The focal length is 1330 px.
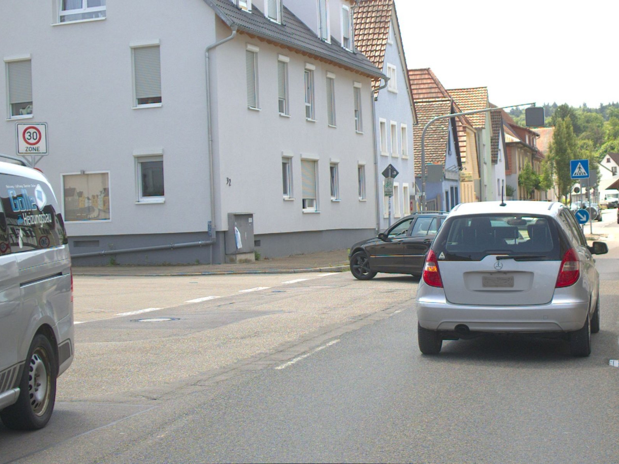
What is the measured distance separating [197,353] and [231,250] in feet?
72.1

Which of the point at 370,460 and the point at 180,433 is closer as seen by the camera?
the point at 370,460

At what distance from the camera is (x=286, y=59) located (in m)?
40.1

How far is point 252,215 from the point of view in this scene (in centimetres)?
3657

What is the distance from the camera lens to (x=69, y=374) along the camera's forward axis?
9.56m

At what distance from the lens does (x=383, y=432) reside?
9.21m

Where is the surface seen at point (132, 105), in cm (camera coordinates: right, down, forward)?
(-497, -354, 3723)

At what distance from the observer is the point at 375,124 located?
1953 inches

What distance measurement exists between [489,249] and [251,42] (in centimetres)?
2517

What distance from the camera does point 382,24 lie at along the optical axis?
54.3 meters

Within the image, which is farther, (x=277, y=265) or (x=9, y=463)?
(x=277, y=265)

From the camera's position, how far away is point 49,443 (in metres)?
8.72

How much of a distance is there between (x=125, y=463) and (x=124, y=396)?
282 centimetres

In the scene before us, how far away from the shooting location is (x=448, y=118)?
67264mm

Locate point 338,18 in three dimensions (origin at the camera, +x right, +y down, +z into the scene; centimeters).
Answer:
(103, -744, 4651)

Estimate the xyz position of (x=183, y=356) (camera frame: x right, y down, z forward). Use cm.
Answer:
(-132, 129, 1387)

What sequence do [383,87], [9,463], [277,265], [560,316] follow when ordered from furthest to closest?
[383,87], [277,265], [560,316], [9,463]

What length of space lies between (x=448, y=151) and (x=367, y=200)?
18365 millimetres

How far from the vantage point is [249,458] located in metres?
8.27

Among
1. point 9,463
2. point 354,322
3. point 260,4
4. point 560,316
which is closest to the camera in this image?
point 9,463

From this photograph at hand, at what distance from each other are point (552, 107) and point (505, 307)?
4693 centimetres

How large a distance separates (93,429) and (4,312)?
1.45 meters

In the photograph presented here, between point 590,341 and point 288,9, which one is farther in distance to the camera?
point 288,9
